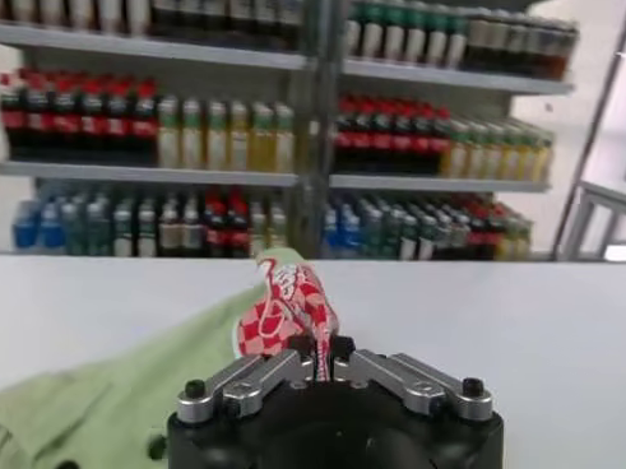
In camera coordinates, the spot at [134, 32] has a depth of 1.18 m.
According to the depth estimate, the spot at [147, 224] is 1.34 m from the camera.
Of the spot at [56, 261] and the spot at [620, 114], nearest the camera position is the spot at [56, 261].
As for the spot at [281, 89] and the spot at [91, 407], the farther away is the spot at [281, 89].
